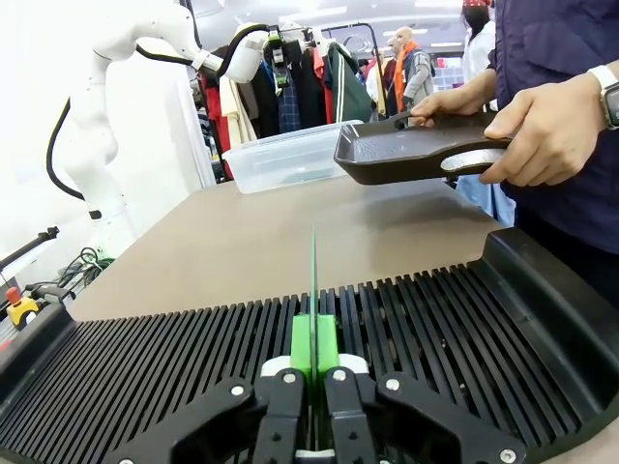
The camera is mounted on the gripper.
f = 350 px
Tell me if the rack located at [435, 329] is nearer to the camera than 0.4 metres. yes
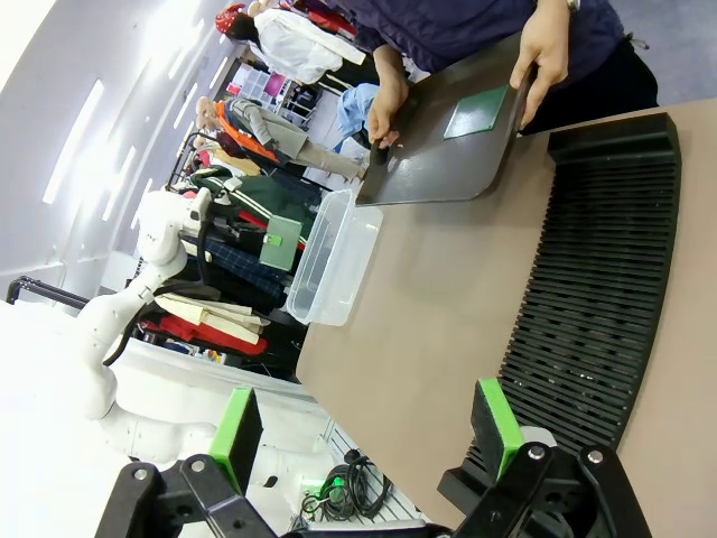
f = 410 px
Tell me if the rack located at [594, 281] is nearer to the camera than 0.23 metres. no
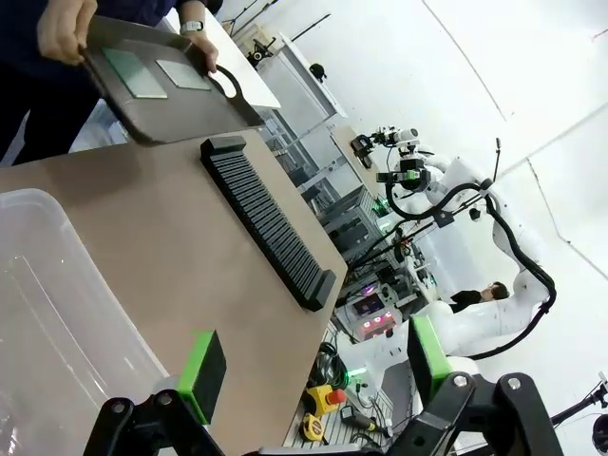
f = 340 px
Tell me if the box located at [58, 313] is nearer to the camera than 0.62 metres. yes
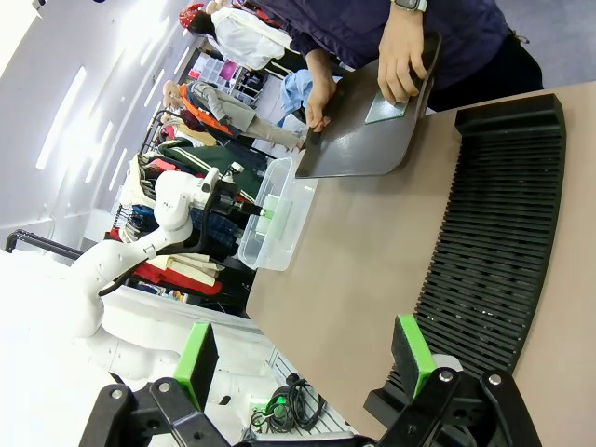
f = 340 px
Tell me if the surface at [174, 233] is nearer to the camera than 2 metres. yes
